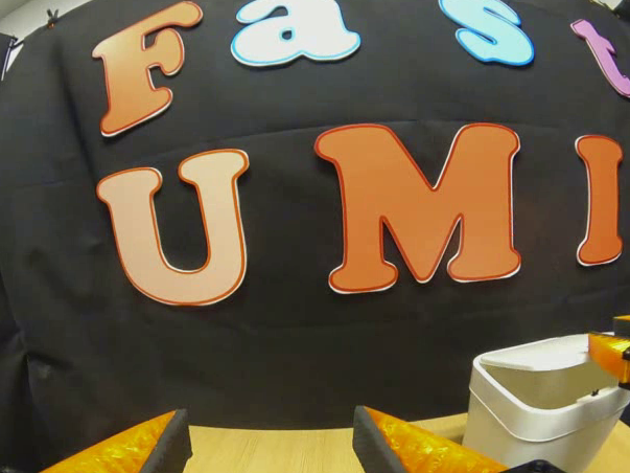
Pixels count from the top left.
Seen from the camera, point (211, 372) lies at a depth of 65.0 cm.
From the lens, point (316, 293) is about 60.5 cm away.
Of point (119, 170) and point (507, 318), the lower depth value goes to point (507, 318).
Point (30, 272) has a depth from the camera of 67.3 cm.
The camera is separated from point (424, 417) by 59.4 cm.
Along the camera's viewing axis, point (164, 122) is 64.0 cm out.
